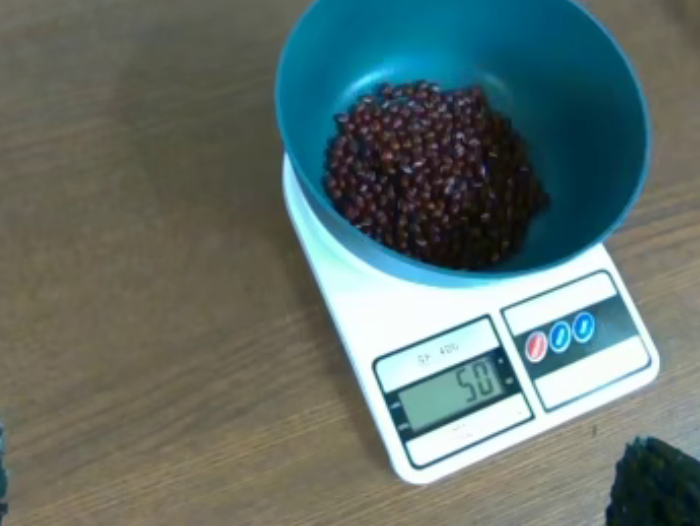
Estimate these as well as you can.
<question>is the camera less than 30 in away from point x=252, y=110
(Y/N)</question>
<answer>Y</answer>
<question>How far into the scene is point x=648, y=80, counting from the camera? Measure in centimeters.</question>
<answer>44.6 cm</answer>
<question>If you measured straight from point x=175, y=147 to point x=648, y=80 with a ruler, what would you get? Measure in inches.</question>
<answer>12.4 in</answer>
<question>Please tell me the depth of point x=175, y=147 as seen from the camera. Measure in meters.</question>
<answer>0.382 m</answer>
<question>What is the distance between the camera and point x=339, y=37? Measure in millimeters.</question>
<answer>332 mm</answer>
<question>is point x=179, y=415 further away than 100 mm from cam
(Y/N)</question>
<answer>Y</answer>
